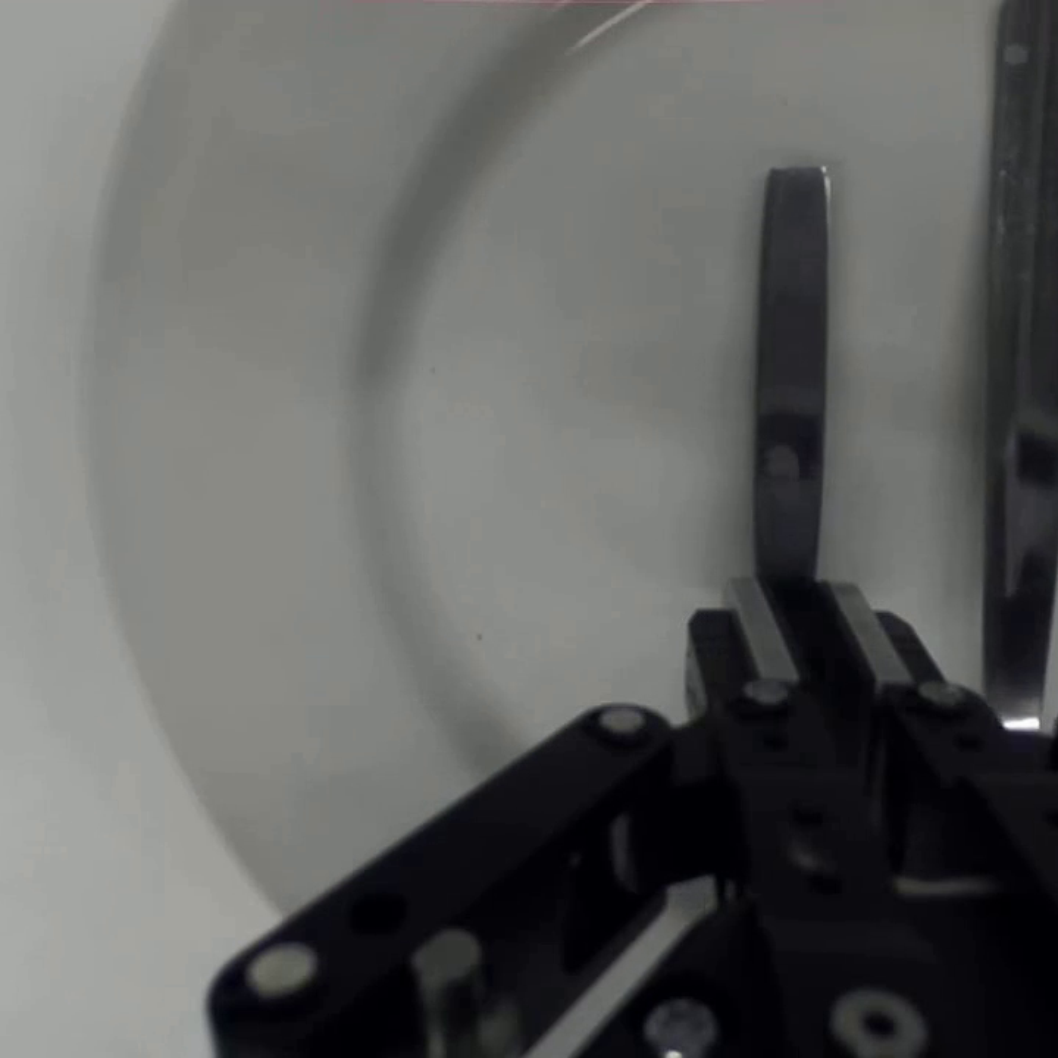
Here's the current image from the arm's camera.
1. Tell me the width of the knife at 794,338 in the real world.
0.012 meters
2. Estimate the physical length of the knife at 794,338 from the picture.
0.070 meters
3. How far does the knife at 794,338 lie from the point of view of this shot?
0.171 meters
